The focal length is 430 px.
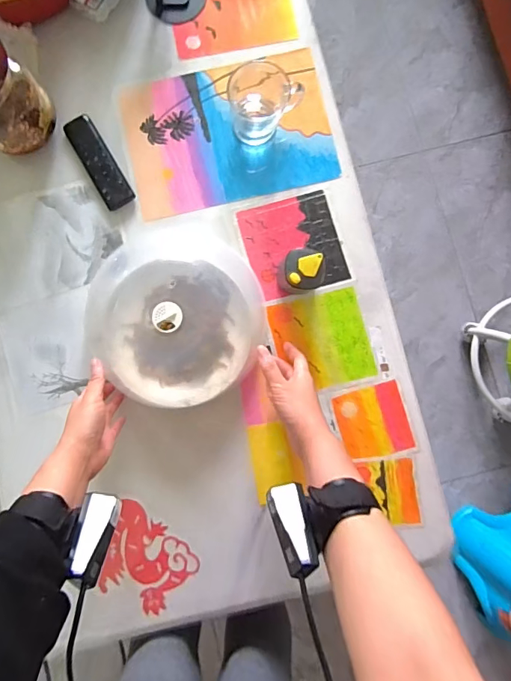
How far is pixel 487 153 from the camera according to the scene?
3.543 ft

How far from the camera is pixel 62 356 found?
606 mm

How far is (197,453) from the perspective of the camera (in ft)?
2.068

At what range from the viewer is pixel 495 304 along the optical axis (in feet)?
3.602

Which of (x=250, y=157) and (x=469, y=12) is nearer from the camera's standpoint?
(x=250, y=157)

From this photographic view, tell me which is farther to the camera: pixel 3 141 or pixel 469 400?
pixel 469 400

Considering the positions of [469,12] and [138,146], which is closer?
[138,146]

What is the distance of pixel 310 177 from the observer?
1.996ft

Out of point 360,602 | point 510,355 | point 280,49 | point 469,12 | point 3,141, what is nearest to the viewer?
point 360,602

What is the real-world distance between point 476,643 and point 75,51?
1.495 meters

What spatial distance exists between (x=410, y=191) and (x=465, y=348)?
409 millimetres

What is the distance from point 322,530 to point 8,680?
25.0 centimetres

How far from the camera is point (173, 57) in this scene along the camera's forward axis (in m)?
0.584

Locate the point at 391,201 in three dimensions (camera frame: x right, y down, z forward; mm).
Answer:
(341, -356, 1067)

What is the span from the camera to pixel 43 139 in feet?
1.810

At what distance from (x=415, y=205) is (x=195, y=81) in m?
0.696

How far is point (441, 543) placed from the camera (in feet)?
2.111

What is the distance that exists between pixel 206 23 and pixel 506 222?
892 mm

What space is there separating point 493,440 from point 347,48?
3.435 ft

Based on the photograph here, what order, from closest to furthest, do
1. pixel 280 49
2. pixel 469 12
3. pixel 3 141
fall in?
pixel 3 141 → pixel 280 49 → pixel 469 12

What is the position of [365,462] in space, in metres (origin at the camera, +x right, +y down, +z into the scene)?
(0.144, 0.156, 0.626)

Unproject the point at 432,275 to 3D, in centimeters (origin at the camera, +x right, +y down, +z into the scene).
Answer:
(43.2, -17.0, 108.2)

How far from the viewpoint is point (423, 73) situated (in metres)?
1.051
